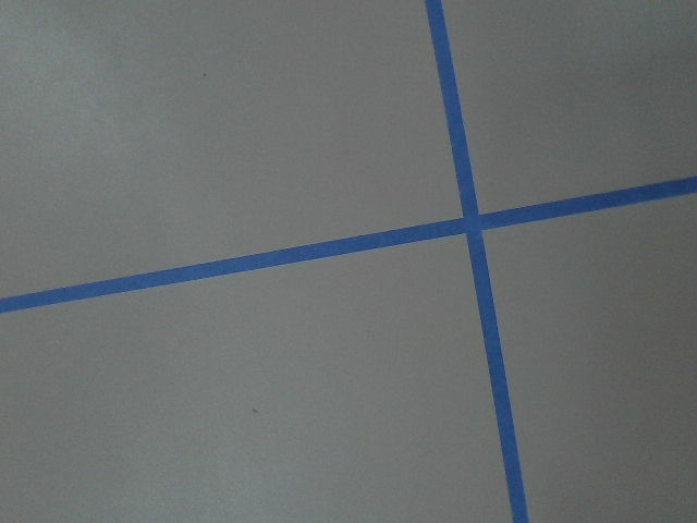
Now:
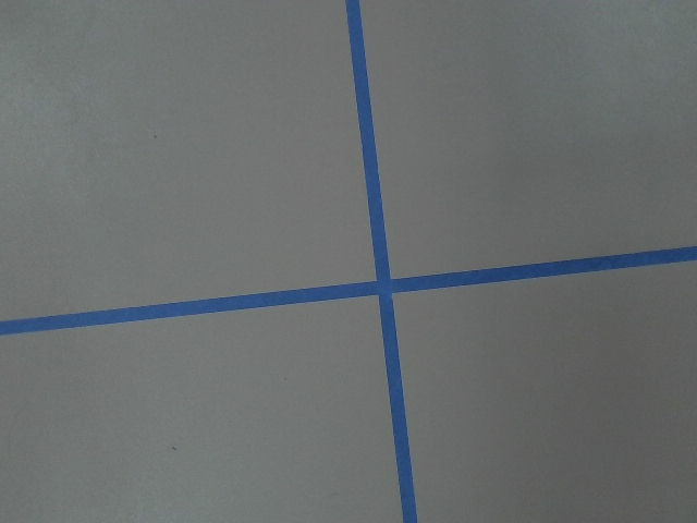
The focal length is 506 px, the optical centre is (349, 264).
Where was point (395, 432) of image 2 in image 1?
[493, 383]
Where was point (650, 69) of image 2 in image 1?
out of view
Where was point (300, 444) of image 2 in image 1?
[388, 401]
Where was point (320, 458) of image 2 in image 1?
[411, 415]
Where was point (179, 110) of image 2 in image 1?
[228, 42]
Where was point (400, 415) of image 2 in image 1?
[497, 365]
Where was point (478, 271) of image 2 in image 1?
[581, 199]
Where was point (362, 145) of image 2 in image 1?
[437, 63]
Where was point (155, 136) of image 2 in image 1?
[204, 74]
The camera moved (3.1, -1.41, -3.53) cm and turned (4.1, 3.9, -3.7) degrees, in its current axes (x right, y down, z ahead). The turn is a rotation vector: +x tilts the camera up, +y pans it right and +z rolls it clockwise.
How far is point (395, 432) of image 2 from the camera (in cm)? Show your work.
In image 1: (493, 383)
Lens distortion: small
With the camera's turn undone = (493, 383) rotated by (-4.1, -3.9, 3.7) degrees = (450, 428)
Shift in x = 450 - 395 = 55 px
Pixels from centre = 450 - 349 = 101 px
Depth = (focal length * move right - pixels from centre * move ahead) / shift = (506 * 3.1 - 101 * (-3.53)) / 55 = (1568.6 - (-356.53)) / 55 = 1925.13 / 55 = 35.0 cm
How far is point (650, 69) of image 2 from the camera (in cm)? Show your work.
In image 1: out of view, so can't triangulate
Depth ~ 35.9 cm
